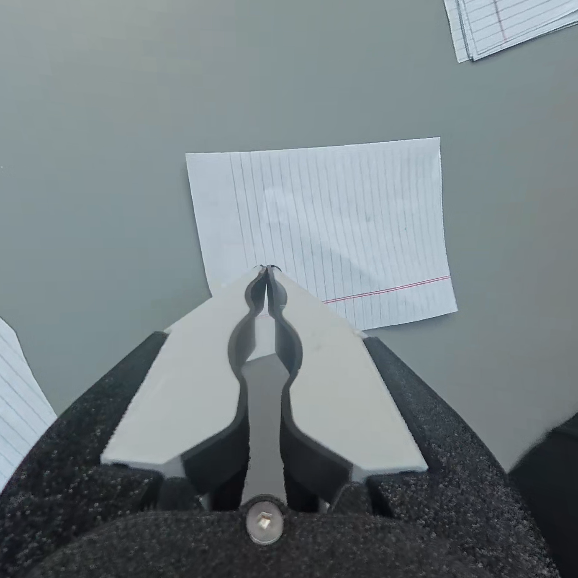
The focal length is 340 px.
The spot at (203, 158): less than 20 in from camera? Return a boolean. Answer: True
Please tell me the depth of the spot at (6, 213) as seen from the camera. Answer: 6.6 in.
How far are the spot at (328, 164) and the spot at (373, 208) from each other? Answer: Approximately 1.7 in.
